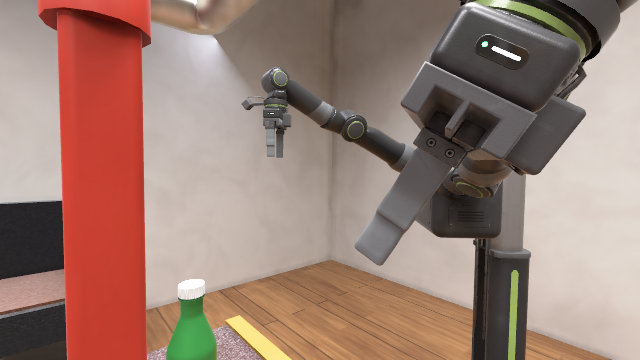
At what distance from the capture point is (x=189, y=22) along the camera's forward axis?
0.579ft

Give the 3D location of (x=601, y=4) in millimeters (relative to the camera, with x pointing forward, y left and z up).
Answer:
(120, -114, 71)

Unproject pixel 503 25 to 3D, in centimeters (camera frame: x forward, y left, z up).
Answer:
(11.0, -6.8, 5.7)

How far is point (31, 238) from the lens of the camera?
5.827 ft

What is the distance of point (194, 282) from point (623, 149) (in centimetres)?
241.4

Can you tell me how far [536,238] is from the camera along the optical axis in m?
2.095

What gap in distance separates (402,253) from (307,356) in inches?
57.76

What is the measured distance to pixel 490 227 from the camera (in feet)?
2.626

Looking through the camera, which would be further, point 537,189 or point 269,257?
point 269,257

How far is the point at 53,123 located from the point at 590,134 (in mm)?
3475

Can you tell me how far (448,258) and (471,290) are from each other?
0.296 meters

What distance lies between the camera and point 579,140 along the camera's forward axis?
1910 mm

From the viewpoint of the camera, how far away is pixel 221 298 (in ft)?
8.492

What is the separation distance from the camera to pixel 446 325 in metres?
2.188

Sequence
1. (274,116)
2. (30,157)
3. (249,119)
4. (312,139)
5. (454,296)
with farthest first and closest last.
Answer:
(312,139) → (249,119) → (454,296) → (30,157) → (274,116)

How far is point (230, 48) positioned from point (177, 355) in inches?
110.78

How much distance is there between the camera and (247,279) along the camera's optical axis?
2.952m

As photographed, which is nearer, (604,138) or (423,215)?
(423,215)

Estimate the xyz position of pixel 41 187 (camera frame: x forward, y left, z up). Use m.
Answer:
(1.934, 1.820, -0.049)

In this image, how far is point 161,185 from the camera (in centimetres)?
240.3

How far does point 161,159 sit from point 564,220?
9.767ft

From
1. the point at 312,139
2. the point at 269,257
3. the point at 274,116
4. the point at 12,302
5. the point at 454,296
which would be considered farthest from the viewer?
the point at 312,139

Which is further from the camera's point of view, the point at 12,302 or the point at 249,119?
the point at 249,119
